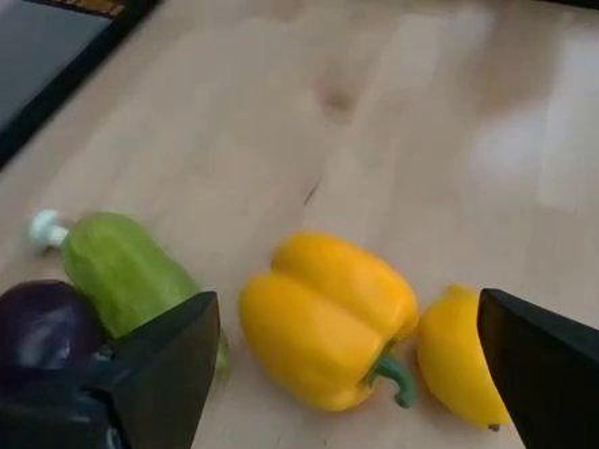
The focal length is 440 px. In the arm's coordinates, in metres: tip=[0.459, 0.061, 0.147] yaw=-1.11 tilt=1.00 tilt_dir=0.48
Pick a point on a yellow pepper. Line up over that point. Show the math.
Yellow pepper: pixel (327, 309)
Going straight down, the gripper lands at: (328, 445)
Offset right in the picture ≈ -0.001 m
Offset up in the picture ≈ 0.042 m
Picture right, in the arm's axes = (cos(yaw), sin(yaw)) = (cos(-1.11), sin(-1.11)) = (0.445, -0.896)
Picture up, in the arm's axes = (-sin(yaw), cos(yaw)) = (0.896, 0.445)
Move = offset right × picture right + offset up × picture up = -0.001 × (0.445, -0.896) + 0.042 × (0.896, 0.445) = (0.037, 0.020) m
Goal = tip + move = (0.459, 0.061) + (0.037, 0.020) = (0.496, 0.081) m
Length of the move = √(0.037² + 0.020²) = 0.042 m
Lined up before moving (within 0.02 m)? 0.042 ≥ 0.02, so no
